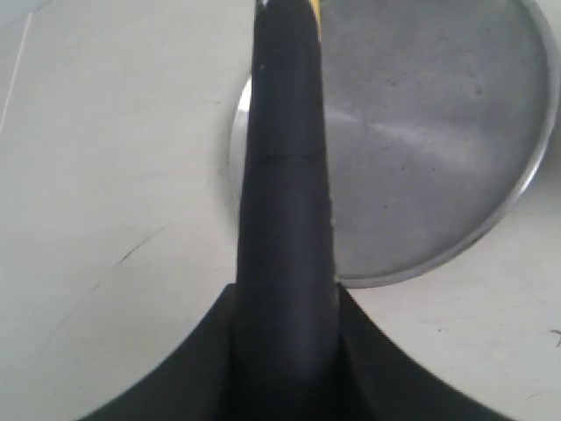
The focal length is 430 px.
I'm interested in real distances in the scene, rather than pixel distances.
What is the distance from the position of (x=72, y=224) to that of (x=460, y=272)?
0.385 metres

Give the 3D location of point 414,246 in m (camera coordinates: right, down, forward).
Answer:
(0.069, 0.027, 0.222)

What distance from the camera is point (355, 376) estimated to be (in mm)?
73

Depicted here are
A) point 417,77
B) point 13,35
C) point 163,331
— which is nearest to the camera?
point 417,77

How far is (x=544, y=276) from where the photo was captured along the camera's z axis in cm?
19.2

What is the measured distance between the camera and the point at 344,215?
0.255 m

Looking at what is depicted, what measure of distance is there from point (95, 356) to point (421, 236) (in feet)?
0.983

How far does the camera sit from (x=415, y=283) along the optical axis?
22.4 centimetres

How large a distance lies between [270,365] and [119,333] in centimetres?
32.4

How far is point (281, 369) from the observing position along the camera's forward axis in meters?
0.075

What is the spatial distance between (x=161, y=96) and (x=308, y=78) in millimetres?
338

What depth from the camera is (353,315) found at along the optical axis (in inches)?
3.79

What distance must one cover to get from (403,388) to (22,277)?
52.2 centimetres

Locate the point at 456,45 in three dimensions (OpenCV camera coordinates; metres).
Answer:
(0.097, -0.081, 0.239)

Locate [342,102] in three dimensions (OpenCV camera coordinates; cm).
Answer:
(4.1, -5.9, 27.7)

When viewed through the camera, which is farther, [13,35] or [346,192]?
[13,35]

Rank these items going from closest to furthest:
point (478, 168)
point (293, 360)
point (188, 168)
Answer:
1. point (293, 360)
2. point (478, 168)
3. point (188, 168)

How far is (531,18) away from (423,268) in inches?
5.13

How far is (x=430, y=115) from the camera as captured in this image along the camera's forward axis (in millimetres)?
241

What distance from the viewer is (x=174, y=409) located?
0.063 metres

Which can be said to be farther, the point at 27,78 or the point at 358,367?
the point at 27,78

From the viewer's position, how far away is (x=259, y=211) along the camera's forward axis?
0.285 feet

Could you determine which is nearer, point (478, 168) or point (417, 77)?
point (478, 168)
